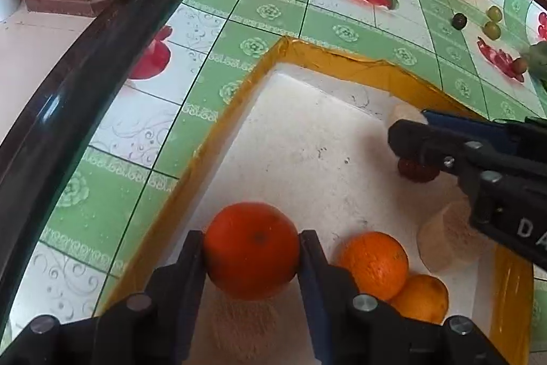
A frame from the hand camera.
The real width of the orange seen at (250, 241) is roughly 3.1 cm.
